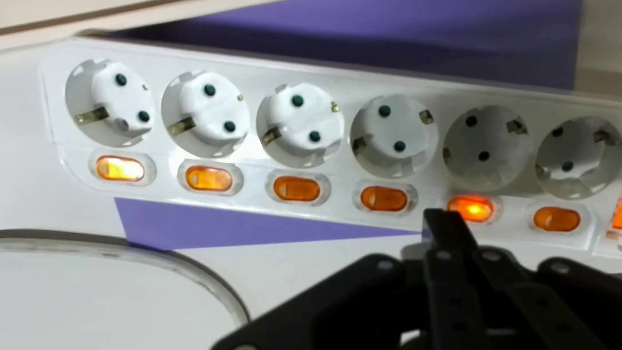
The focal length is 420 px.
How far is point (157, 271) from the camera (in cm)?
25.9
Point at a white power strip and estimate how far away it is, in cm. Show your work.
Position in the image: (352, 130)
Edges: (374, 225), (392, 75)
Apparent span = √((392 − 374)² + (225 − 75)²) = 151 px
Real span ≈ 7.2 cm
Distance = focal length × real span ÷ apparent span = 420 × 7.2 ÷ 151 = 20.0 cm
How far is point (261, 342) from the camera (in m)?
0.089
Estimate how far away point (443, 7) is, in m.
0.204
